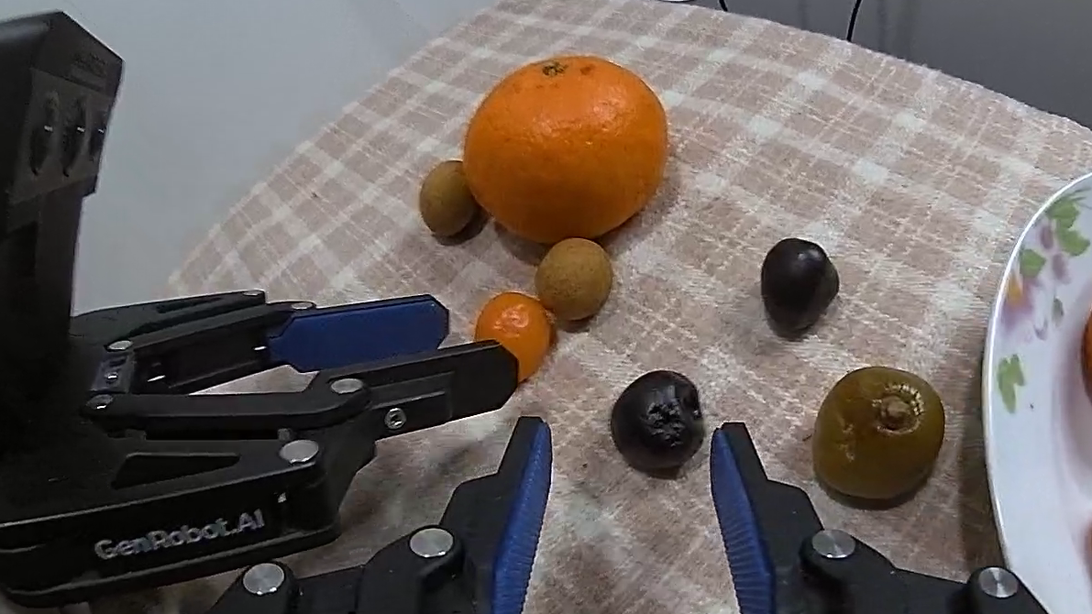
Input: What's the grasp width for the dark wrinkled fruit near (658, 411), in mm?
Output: 24
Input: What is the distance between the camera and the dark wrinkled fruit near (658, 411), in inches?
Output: 5.5
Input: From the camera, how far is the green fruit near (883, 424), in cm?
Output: 11.3
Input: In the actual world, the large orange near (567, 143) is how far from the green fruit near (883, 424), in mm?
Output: 120
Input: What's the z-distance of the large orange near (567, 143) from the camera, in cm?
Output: 17.0
